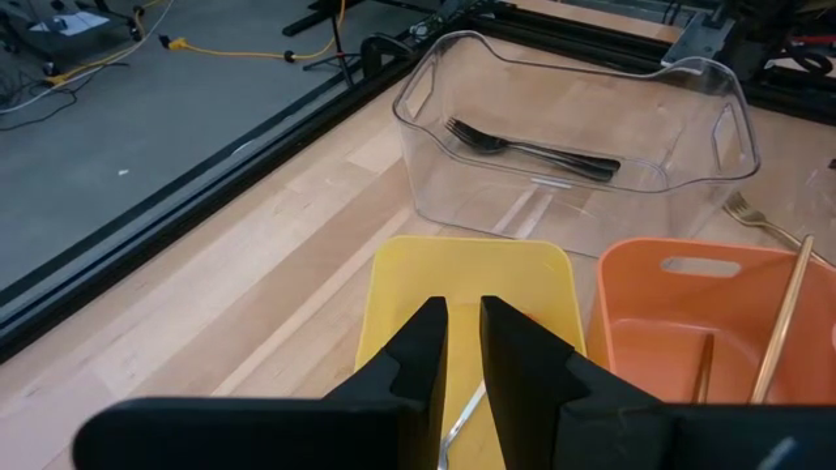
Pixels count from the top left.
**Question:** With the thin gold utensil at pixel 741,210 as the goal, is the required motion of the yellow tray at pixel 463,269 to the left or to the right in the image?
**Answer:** right

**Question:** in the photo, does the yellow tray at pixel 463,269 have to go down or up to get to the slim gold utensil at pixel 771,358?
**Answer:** down

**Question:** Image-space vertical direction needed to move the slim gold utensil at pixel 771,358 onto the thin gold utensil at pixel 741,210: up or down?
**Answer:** up

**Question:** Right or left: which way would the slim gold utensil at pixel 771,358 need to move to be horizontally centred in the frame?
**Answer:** left

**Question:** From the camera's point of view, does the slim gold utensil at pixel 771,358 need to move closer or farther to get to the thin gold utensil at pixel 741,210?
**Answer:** farther

